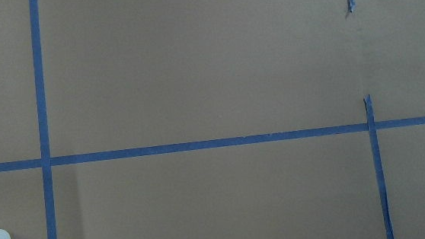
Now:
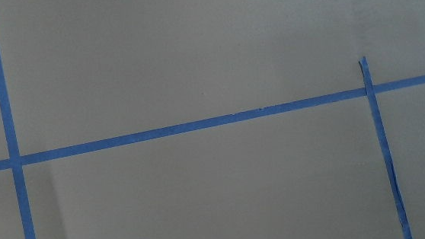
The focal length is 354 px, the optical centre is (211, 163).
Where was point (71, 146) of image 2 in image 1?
[96, 153]
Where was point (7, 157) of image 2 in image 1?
[39, 157]
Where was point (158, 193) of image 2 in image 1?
[169, 202]
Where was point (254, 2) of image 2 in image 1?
[273, 37]
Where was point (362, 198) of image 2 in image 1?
[355, 224]
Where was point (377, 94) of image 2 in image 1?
[378, 130]
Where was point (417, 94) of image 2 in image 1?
[415, 134]
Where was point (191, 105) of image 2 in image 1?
[207, 125]
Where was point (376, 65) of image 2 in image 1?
[379, 103]
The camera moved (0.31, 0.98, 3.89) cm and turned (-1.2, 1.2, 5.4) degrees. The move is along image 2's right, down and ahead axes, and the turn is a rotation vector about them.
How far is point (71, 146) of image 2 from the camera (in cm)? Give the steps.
Match in image 1: (96, 153)
Lens distortion: small
Corrected for the turn = (96, 153) rotated by (1.2, -1.2, -5.4) degrees = (87, 157)
Shift in x = 87 - 71 = 16 px
Pixels from centre = 87 - 211 = -124 px
Depth = (focal length × move right - pixels from centre × move ahead) / shift = (354 × 0.31 - (-124) × 3.89) / 16 = (109.74 - (-482.36)) / 16 = 592.1 / 16 = 37.0 cm
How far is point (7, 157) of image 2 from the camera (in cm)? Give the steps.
Match in image 1: (39, 157)
Lens distortion: small
Corrected for the turn = (39, 157) rotated by (1.2, -1.2, -5.4) degrees = (30, 166)
Shift in x = 30 - 7 = 23 px
Pixels from centre = 30 - 211 = -181 px
Depth = (focal length × move right - pixels from centre × move ahead) / shift = (354 × 0.31 - (-181) × 3.89) / 23 = (109.74 - (-704.09)) / 23 = 813.83 / 23 = 35.4 cm
